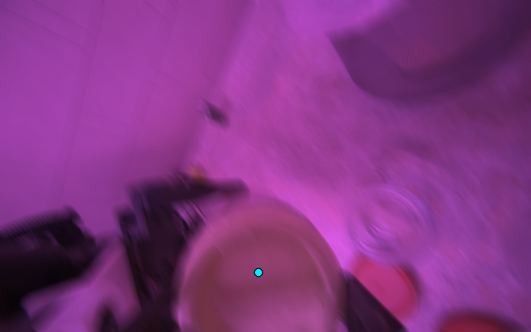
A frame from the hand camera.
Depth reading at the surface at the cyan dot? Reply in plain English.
Somewhere near 3.8 in.
